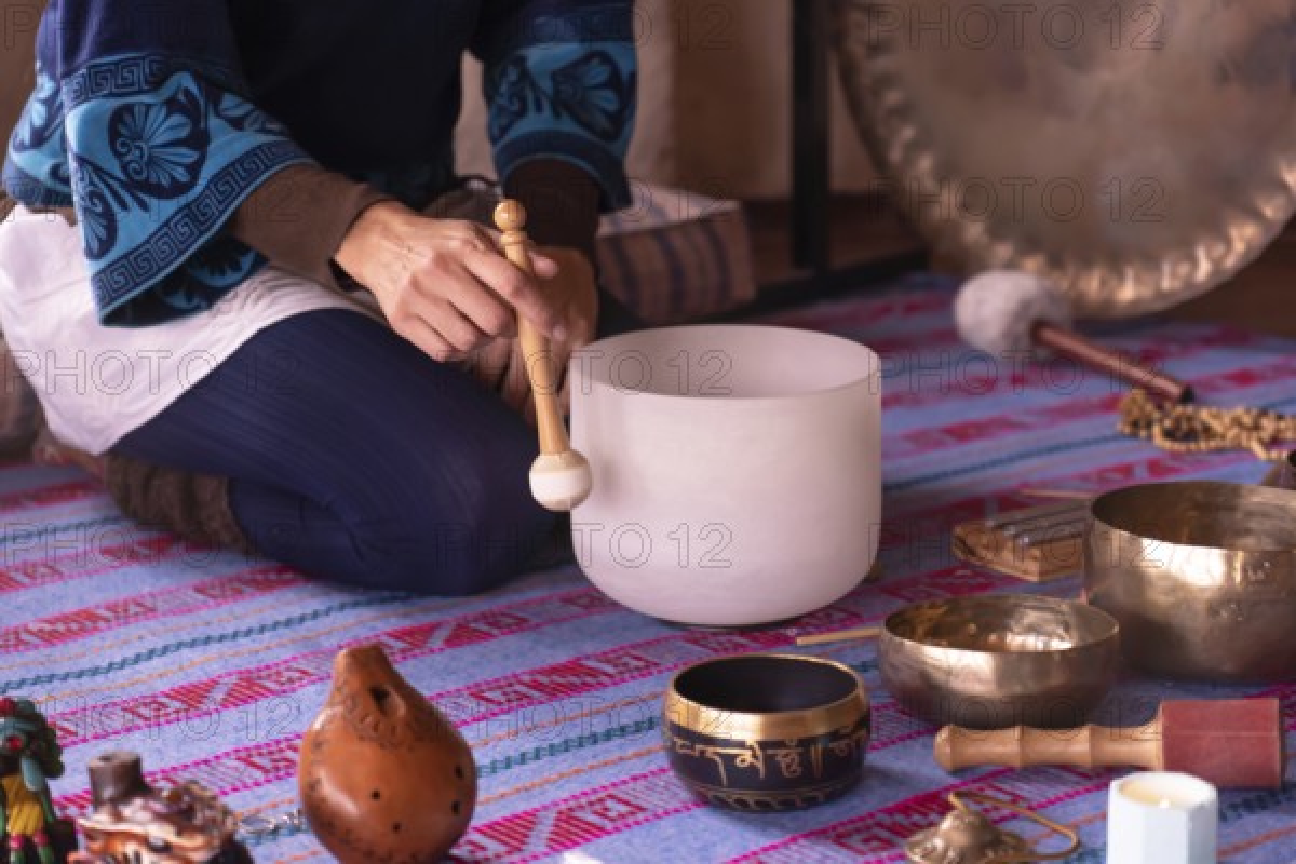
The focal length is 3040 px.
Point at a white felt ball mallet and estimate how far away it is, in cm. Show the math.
Position in the image: (556, 448)
Edge pixels: (506, 201), (564, 510)
Size in the image = sqrt((564 - 506)^2 + (510 - 201)^2) = 314 px
Real size: about 20.2 cm
Depth = focal length * real size / size in the image = 3040 * 20.2 / 314 = 195.6 cm
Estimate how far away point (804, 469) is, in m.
1.979
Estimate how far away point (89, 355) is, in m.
2.215
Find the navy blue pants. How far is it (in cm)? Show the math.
Position in the image: (361, 456)
Edge pixels: (171, 405), (551, 517)
Size in the image = sqrt((551 - 171)^2 + (517 - 405)^2) = 396 px
Real size: about 28.0 cm
Depth = focal length * real size / size in the image = 3040 * 28.0 / 396 = 214.9 cm
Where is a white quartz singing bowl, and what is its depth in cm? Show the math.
Position in the image: (726, 469)
Edge pixels: (592, 471), (880, 469)
Size in the image = sqrt((880 - 592)^2 + (471 - 469)^2) = 288 px
Real size: about 18.9 cm
Depth = focal length * real size / size in the image = 3040 * 18.9 / 288 = 199.5 cm
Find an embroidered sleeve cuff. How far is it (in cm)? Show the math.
Position in the image: (567, 111)
Edge pixels: (487, 70), (627, 143)
Size in the image = sqrt((627 - 487)^2 + (143 - 70)^2) = 158 px
Real size: about 12.1 cm
Depth = focal length * real size / size in the image = 3040 * 12.1 / 158 = 232.8 cm
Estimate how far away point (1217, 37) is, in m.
2.902
